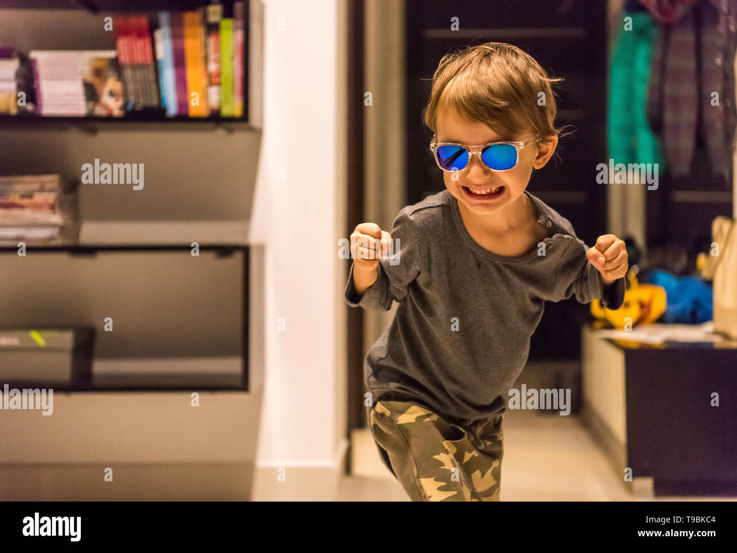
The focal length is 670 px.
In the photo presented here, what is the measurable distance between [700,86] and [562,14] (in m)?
0.51

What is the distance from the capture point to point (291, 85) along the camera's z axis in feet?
6.43

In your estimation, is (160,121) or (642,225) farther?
(642,225)

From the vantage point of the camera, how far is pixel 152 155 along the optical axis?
204cm

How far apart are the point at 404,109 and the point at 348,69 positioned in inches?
12.4

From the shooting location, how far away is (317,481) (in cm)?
197

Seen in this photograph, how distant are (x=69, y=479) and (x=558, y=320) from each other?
1758mm

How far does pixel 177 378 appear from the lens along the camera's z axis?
6.14 feet

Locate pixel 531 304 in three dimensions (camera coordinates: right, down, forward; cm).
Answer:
(28, 5, 115)

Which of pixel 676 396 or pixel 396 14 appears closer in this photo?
pixel 676 396

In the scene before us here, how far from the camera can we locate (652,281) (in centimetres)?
243

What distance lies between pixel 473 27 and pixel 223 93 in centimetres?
83

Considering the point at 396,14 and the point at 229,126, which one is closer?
the point at 229,126

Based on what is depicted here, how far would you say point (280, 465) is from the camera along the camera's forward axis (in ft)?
6.52

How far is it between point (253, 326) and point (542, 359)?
114 centimetres

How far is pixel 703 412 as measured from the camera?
1.89m

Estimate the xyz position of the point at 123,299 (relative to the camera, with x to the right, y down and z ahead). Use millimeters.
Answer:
(-757, 71, 2053)

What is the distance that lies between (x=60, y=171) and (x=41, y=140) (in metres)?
0.11

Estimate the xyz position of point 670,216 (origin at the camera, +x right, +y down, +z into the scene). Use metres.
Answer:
(1.10, -0.22, 2.42)

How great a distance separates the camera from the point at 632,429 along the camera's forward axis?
1928 millimetres

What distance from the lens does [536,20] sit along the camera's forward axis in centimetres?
215
